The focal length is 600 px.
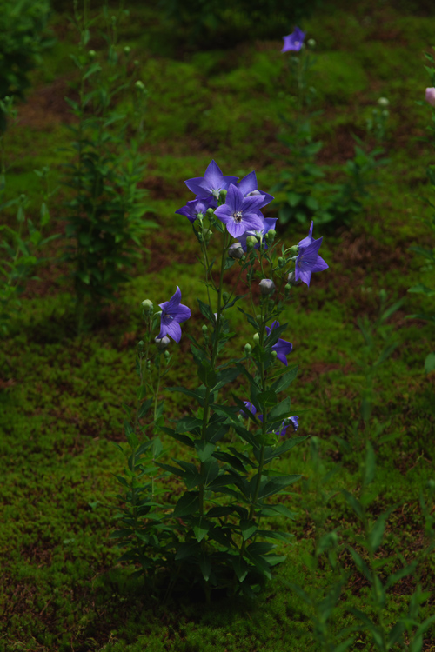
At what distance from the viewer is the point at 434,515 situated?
11.1 ft

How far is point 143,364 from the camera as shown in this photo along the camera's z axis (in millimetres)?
2824

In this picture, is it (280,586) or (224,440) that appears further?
(224,440)

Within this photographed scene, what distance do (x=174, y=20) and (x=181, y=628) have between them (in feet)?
31.4

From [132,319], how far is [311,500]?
242 centimetres

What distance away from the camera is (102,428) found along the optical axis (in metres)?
4.34

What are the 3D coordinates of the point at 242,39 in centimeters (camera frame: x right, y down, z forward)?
(39, -447, 941)

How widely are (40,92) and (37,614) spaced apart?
7.97 m

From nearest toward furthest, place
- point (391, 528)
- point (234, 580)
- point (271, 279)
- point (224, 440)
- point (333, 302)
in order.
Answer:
point (271, 279), point (234, 580), point (391, 528), point (224, 440), point (333, 302)

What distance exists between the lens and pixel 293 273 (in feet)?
8.39

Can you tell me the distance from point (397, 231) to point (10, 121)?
4.99m

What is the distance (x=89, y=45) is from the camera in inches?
374

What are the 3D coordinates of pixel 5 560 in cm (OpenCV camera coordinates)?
(-121, 134, 344)

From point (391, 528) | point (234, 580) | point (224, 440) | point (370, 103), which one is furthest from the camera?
point (370, 103)

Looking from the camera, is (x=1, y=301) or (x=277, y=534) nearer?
(x=277, y=534)

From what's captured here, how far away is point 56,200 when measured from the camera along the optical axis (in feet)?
22.0

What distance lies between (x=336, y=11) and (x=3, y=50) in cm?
565

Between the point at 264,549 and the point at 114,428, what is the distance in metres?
1.81

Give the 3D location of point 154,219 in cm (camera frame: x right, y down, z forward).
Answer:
(-67, -114, 646)

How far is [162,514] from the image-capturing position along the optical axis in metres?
3.23

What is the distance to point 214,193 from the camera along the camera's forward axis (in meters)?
2.52

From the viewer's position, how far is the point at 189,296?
5.39 meters

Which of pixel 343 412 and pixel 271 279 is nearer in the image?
pixel 271 279
